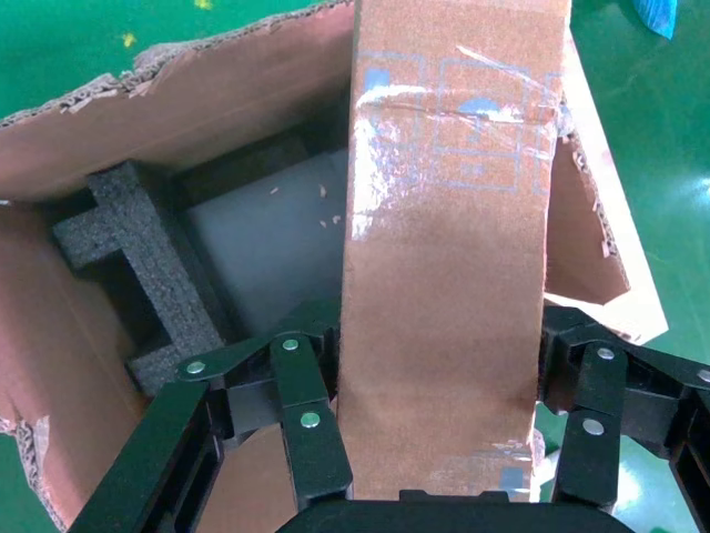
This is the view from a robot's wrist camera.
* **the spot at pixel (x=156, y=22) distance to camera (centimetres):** 48.5
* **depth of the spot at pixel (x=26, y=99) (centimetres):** 48.3
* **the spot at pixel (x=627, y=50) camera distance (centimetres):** 52.2
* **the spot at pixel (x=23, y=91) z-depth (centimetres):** 48.4
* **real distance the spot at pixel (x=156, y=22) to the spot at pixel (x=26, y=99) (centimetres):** 14.1
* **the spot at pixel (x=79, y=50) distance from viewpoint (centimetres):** 48.2
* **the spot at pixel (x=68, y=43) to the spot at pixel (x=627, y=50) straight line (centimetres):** 58.0
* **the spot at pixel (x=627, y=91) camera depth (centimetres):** 52.6
